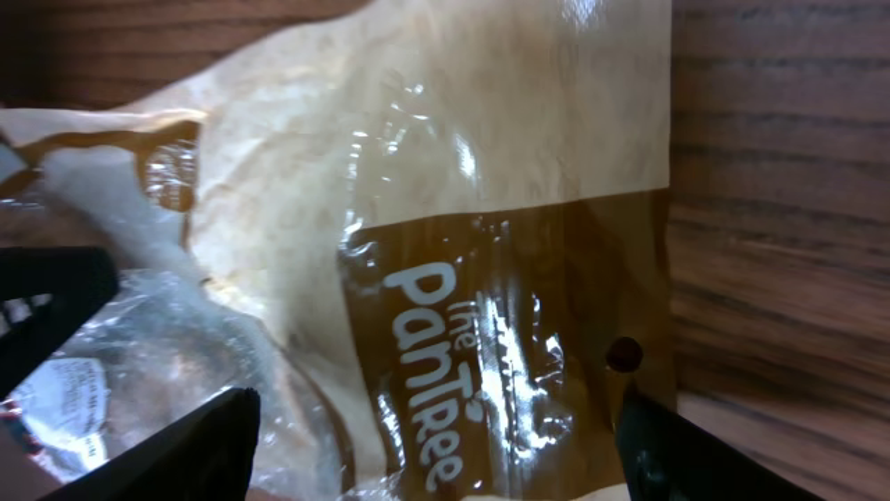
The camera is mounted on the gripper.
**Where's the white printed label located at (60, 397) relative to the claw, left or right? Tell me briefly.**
Left for the white printed label located at (60, 397).

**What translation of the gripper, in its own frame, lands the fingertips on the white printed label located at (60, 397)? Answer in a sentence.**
You'd move 12.4 cm left, 3.4 cm down and 4.0 cm forward.

